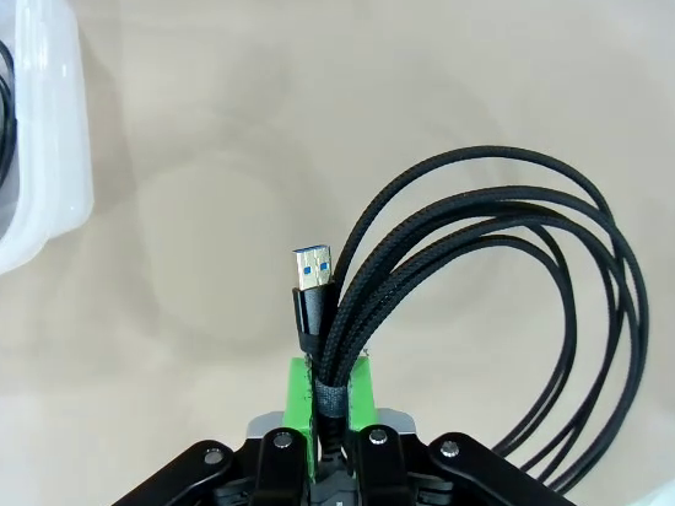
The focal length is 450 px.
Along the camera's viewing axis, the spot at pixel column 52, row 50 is 8 inches out.
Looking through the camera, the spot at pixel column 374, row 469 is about 4 inches away.
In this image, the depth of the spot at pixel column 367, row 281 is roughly 5 inches.
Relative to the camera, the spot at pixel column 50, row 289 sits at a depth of 11 inches.
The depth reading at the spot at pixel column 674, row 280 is 13 inches.
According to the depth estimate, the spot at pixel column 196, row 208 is 11 inches from the camera.
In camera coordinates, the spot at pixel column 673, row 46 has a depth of 13 inches.
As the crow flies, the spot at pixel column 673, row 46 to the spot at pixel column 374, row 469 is 19 inches.
